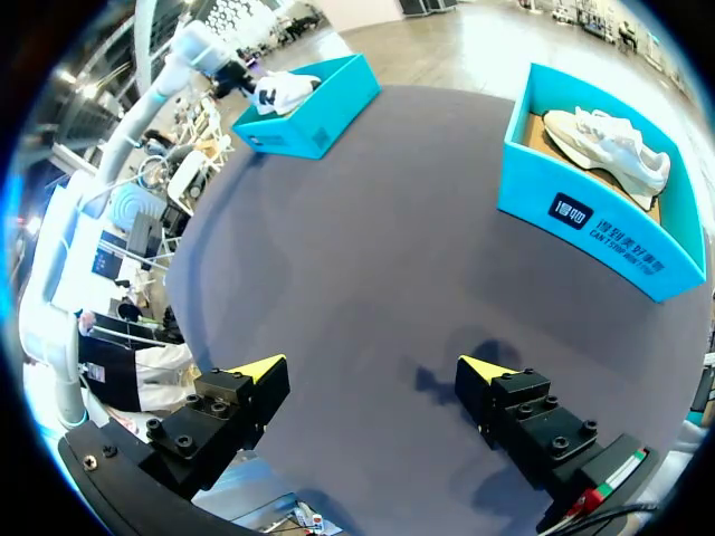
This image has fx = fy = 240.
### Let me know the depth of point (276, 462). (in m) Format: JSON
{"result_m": 0.328}

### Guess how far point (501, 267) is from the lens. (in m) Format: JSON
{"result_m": 0.300}

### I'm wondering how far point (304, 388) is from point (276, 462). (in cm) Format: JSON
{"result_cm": 20.2}

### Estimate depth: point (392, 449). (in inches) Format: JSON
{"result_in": 10.9}

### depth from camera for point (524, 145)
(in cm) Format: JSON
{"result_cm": 32.3}

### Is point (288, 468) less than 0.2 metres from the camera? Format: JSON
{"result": false}

